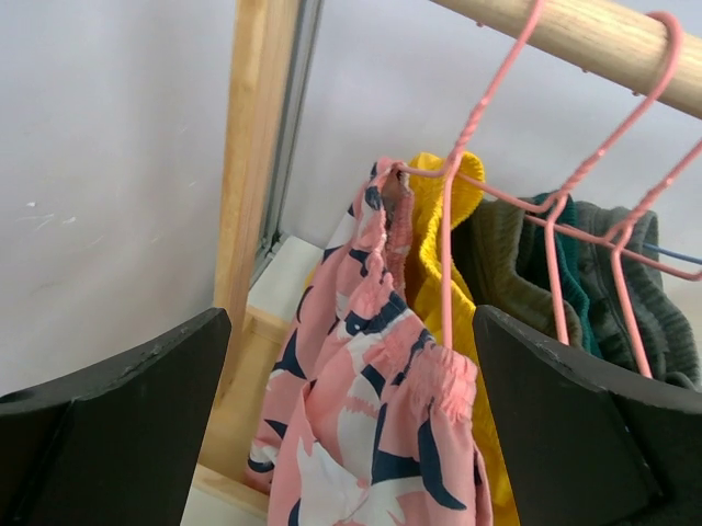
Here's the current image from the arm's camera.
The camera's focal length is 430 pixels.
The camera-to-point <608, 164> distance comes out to 20.4 inches.
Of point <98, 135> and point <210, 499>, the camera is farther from point <210, 499>.
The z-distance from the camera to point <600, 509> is 2.9 inches.
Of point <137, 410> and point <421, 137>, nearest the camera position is point <137, 410>.
